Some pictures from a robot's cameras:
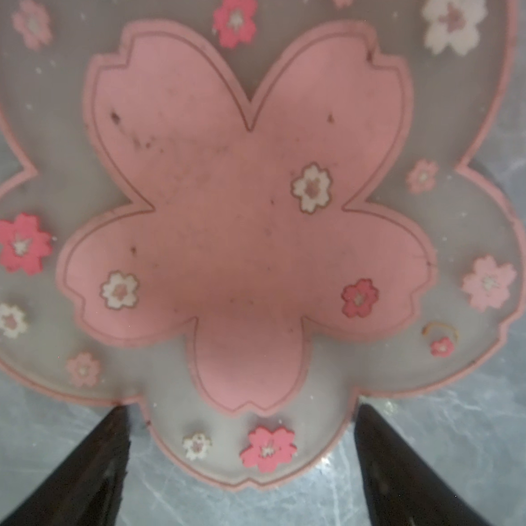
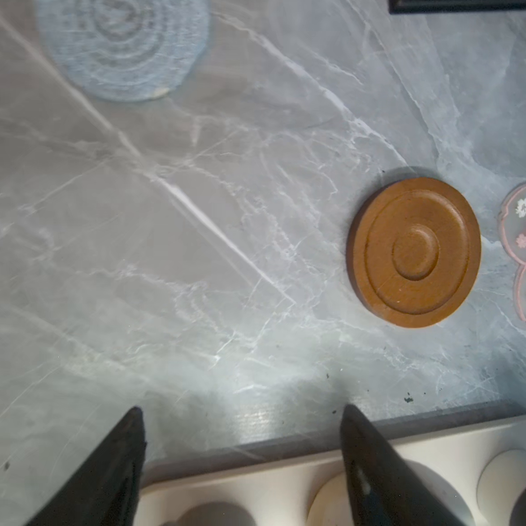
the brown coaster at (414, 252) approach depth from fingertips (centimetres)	15.0
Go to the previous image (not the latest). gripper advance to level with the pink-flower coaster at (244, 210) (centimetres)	1.3
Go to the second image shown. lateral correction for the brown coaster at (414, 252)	right
